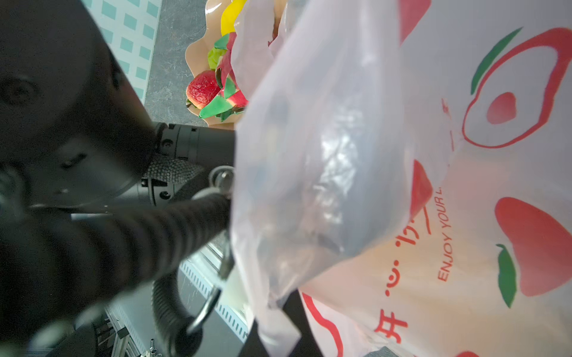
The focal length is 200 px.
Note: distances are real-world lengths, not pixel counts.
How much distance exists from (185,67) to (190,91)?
0.20 metres

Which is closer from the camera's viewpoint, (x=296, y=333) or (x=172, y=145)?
(x=296, y=333)

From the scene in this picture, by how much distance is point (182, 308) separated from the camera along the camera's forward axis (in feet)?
0.26

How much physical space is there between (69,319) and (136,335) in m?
0.91

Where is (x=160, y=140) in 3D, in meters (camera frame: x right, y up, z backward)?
(-0.071, 0.017, -0.117)

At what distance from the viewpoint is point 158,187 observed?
118mm

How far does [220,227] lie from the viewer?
0.201 feet

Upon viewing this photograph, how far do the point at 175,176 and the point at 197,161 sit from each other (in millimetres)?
15

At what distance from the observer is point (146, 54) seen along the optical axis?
64.3 cm

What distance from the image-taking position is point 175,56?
0.53 meters

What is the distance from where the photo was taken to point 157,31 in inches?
22.45

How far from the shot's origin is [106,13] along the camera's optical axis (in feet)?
1.77

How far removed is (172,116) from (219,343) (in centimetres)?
53.9

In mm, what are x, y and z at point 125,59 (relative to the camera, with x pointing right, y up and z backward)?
(-476, 317, -607)

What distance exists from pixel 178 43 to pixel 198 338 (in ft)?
2.06

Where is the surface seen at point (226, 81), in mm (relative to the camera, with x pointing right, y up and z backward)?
(-83, 125, -298)

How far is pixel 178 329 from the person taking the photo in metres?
0.07

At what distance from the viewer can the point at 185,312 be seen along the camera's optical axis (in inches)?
3.04

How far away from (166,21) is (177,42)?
0.276 ft

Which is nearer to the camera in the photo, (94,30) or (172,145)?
(94,30)
